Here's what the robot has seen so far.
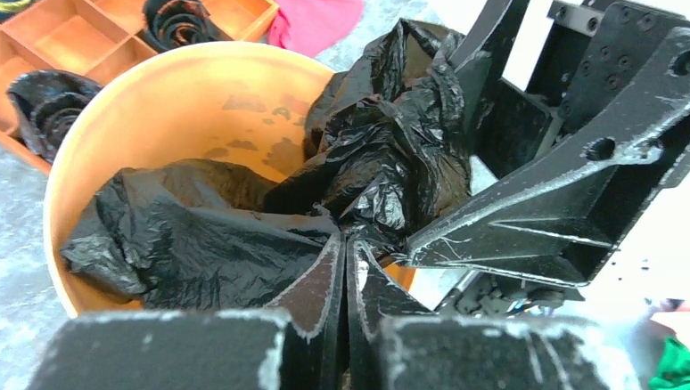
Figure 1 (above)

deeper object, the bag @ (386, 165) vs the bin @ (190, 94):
The bin.
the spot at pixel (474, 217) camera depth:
14.4 centimeters.
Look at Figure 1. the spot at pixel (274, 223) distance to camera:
18.6 centimeters.
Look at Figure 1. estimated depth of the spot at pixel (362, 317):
7.2 centimeters.
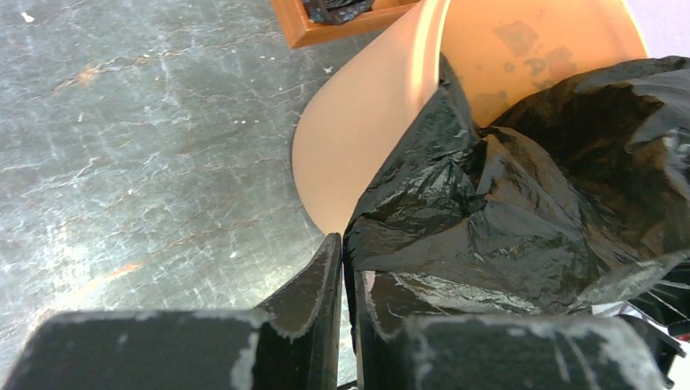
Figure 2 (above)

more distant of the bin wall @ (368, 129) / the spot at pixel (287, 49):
The spot at pixel (287, 49).
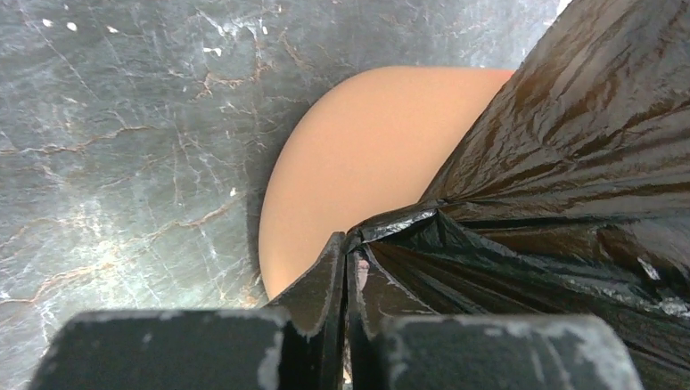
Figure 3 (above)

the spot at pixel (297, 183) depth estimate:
20.3 centimeters.
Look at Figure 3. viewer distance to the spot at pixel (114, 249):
17.3 centimeters.
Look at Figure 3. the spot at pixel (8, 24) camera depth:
12.8 centimeters.
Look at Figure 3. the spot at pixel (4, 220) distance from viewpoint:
14.1 centimeters.
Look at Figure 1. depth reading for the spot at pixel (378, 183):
16.9 centimeters.
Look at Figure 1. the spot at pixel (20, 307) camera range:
37.8 centimeters.
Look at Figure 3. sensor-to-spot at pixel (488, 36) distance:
43.3 centimeters.
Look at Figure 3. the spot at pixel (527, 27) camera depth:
52.6 centimeters.
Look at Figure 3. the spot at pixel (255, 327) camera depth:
3.3 centimeters.
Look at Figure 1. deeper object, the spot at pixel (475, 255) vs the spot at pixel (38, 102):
The spot at pixel (38, 102).
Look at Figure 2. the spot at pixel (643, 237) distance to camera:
21.6 centimeters.
